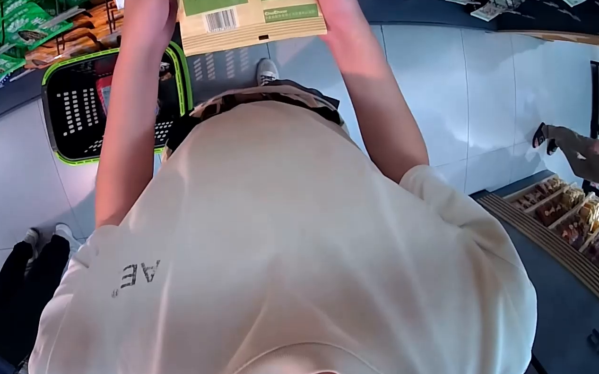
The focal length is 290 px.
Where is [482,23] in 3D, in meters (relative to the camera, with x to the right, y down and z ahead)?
(1.113, -0.889, 1.225)

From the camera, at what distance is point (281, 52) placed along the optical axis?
1.213m

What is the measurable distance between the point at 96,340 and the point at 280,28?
0.312 m

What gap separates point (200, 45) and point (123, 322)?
26.2cm

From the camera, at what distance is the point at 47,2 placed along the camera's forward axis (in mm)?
423

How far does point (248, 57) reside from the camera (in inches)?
46.72

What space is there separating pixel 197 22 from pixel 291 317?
0.275 meters

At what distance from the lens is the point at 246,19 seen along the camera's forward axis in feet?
0.840

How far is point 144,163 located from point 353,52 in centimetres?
26.8

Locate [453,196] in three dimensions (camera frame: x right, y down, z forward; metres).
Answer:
(0.146, 0.010, 0.246)

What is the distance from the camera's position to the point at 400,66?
143.6 cm

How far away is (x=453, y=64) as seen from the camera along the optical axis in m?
1.407

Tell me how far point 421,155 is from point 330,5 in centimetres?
21.9

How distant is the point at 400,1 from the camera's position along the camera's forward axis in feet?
3.509

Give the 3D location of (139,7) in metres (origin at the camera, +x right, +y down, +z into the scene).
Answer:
(-0.145, -0.177, 0.210)

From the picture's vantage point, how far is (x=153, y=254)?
17.6 centimetres

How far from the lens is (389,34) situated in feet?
4.192
